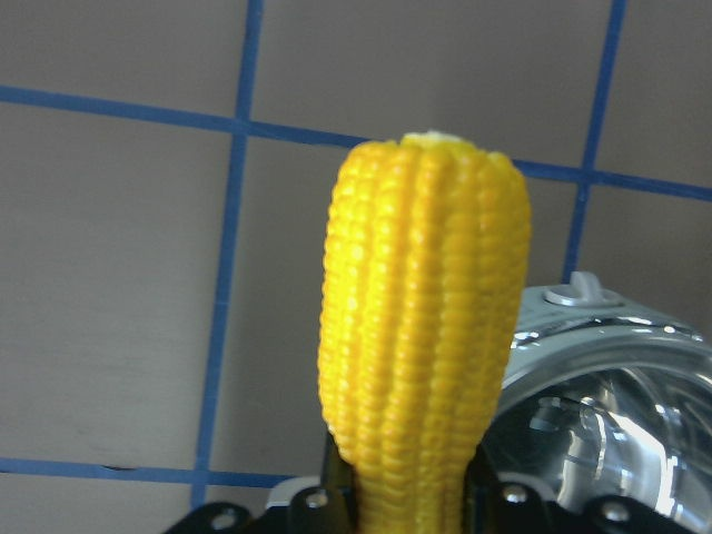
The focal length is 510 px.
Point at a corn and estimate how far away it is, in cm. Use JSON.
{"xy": [426, 247], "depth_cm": 11.0}
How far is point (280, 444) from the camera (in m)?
0.35
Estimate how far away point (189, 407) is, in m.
0.35
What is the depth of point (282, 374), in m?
0.35
